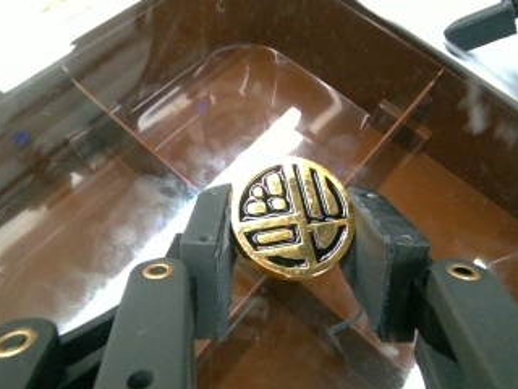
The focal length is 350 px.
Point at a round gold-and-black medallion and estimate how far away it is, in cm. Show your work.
Pixel: (290, 219)
Edges: (240, 246), (347, 193)
Apparent span = √((347 − 240)² + (246 − 193)²) = 119 px
Actual span ≈ 3.1 cm
Depth = focal length × actual span ÷ apparent span = 350 × 3.1 ÷ 119 = 9.1 cm
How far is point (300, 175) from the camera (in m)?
0.090
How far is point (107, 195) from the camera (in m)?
0.188
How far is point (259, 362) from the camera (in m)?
0.161
